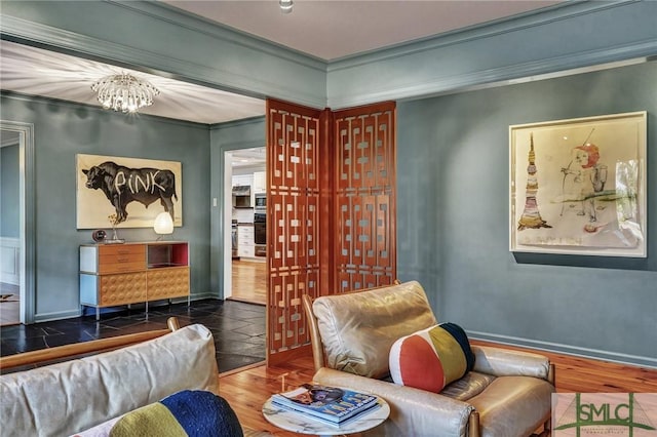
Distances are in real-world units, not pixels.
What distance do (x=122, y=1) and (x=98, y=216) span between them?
4.01 m

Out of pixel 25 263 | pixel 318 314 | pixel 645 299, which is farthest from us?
pixel 25 263

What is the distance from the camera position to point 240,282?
30.6ft

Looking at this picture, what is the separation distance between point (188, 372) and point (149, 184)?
5.89 m

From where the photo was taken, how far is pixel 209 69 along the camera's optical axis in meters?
3.65

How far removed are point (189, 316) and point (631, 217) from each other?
4956 millimetres

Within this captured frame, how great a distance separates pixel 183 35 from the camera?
11.4 feet

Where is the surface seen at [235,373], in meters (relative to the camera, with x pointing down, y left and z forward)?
(1.25, 0.74, 4.05)

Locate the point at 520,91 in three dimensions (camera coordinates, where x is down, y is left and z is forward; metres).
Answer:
(-1.18, -1.79, 4.70)

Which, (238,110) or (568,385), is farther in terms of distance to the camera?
(238,110)

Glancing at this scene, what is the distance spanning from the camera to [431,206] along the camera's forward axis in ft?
17.1

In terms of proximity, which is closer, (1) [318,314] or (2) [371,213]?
(1) [318,314]

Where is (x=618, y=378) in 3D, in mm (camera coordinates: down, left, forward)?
(1219, -2215, 3859)

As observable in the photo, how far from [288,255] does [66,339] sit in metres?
2.61

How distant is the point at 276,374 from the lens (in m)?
4.05

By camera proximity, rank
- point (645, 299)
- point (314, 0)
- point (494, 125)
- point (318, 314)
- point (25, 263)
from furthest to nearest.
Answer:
point (25, 263), point (494, 125), point (645, 299), point (314, 0), point (318, 314)

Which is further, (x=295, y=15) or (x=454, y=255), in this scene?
(x=454, y=255)

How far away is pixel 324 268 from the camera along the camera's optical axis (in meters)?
4.79

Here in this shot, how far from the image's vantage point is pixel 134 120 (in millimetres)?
6867

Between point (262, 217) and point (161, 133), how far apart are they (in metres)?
5.96

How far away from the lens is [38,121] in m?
5.93

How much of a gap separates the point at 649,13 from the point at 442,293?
2.98 meters

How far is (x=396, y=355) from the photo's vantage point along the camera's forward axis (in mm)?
2295
